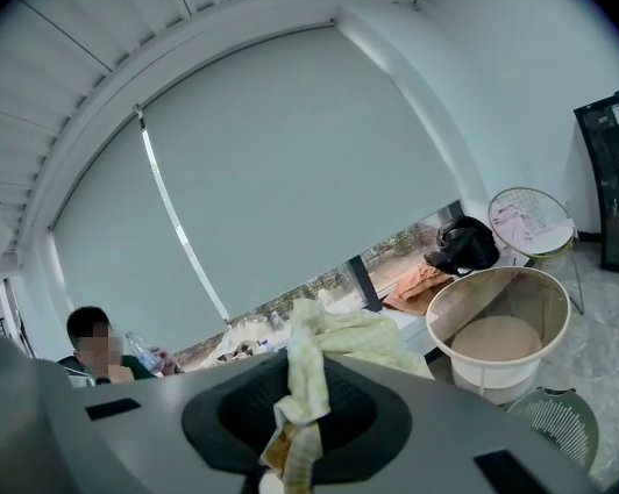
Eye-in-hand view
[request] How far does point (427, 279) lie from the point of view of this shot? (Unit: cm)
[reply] 88.9 centimetres
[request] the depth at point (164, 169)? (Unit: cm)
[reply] 90.1 centimetres
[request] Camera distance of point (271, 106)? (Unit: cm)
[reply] 94.2 centimetres
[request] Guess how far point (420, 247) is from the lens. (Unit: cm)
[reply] 133.7 centimetres
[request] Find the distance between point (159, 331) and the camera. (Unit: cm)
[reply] 90.0 centimetres
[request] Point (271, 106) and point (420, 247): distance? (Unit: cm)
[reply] 149.0 centimetres
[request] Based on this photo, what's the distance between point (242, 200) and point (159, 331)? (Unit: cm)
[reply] 107.7 centimetres
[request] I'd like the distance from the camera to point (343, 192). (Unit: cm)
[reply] 97.6 centimetres
